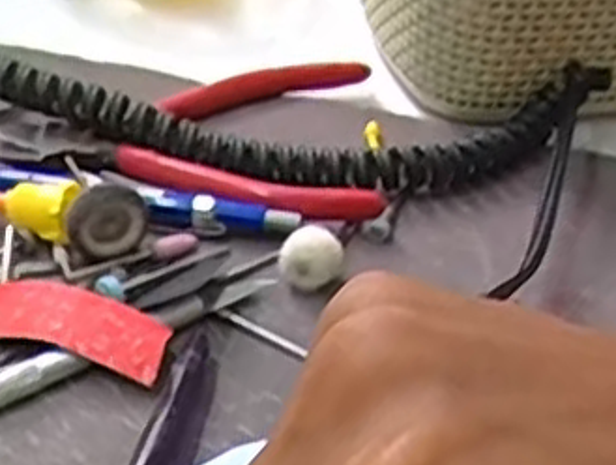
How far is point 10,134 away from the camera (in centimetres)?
39.0

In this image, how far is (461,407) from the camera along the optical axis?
16.3cm

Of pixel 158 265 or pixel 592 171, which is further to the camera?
pixel 592 171

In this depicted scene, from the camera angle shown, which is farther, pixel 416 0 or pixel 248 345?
pixel 416 0

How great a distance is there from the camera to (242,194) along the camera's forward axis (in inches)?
14.30

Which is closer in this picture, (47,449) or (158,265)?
(47,449)

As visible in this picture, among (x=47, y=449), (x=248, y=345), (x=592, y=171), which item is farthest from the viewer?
(x=592, y=171)

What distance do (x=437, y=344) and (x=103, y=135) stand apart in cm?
23.2

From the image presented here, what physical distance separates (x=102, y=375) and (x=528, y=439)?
0.166 metres

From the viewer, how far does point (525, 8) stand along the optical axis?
0.388 meters

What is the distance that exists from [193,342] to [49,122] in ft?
0.390

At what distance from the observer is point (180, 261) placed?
34.7cm

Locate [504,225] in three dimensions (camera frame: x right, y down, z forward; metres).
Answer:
(0.065, -0.002, 0.374)

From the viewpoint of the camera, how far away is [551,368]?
18.0 cm

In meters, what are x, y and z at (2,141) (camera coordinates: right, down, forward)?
(-0.101, -0.030, 0.388)

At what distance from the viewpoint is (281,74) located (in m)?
0.433

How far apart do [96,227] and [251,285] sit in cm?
4.8

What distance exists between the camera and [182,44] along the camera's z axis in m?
0.467

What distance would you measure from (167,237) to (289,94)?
0.101 m

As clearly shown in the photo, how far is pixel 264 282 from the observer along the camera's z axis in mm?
337

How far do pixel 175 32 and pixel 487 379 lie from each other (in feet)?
1.071

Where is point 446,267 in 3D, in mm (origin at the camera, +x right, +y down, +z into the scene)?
(44, 11, 358)

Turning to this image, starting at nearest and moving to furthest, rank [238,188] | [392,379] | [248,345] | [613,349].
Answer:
1. [392,379]
2. [613,349]
3. [248,345]
4. [238,188]
